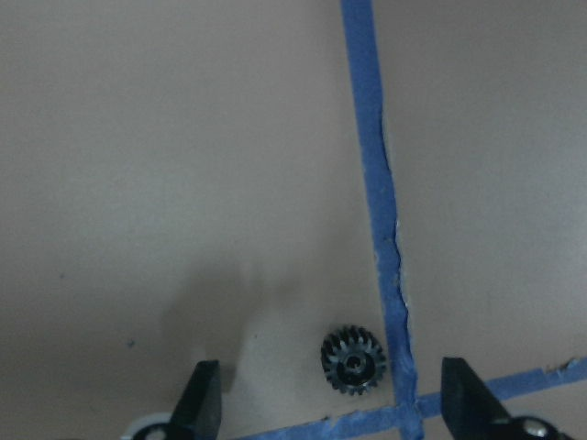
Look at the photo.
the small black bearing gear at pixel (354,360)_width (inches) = 1
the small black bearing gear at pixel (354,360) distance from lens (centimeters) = 15
